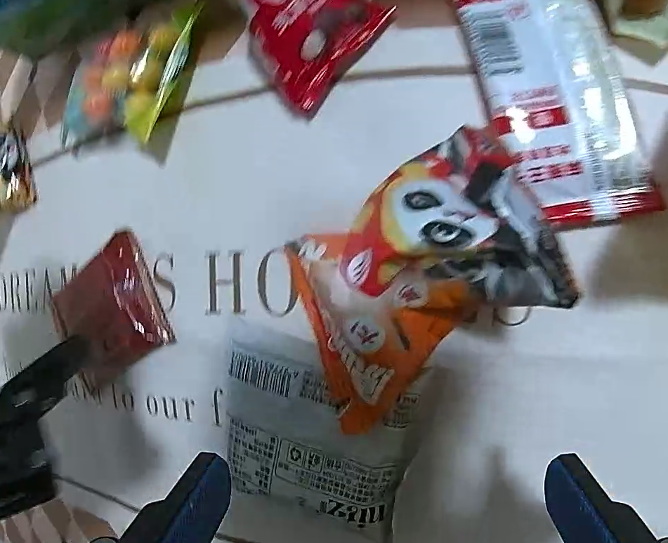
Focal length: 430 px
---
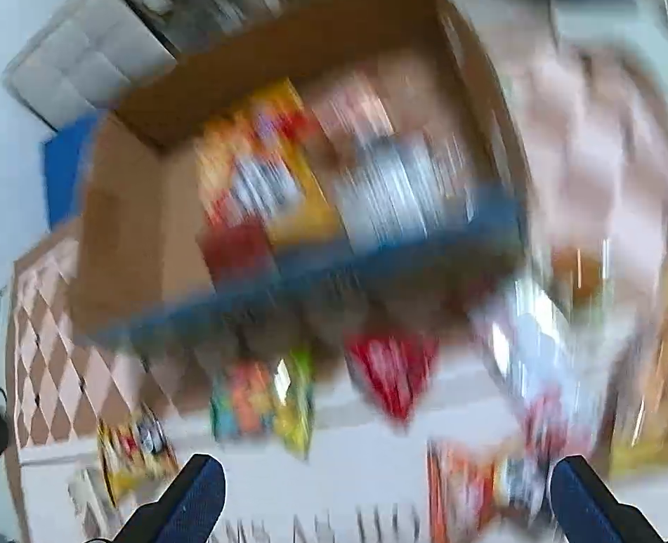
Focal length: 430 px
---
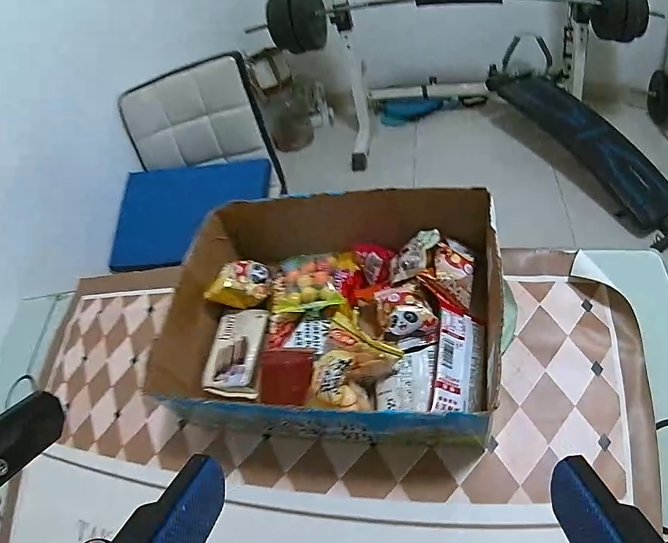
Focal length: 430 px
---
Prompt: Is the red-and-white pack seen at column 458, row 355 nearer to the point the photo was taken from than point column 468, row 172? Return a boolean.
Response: true

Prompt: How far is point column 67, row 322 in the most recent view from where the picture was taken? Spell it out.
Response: sixty-five centimetres

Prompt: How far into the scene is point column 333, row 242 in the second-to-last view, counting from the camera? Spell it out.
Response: thirty-two centimetres

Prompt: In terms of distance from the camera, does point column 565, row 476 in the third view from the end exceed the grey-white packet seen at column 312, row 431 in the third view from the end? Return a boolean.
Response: false

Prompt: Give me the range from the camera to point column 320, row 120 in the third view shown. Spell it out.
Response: two hundred fifteen centimetres

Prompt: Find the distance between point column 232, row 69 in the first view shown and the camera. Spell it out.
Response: eighteen centimetres

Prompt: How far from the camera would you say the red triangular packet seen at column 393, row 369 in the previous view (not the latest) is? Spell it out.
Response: twenty-eight centimetres

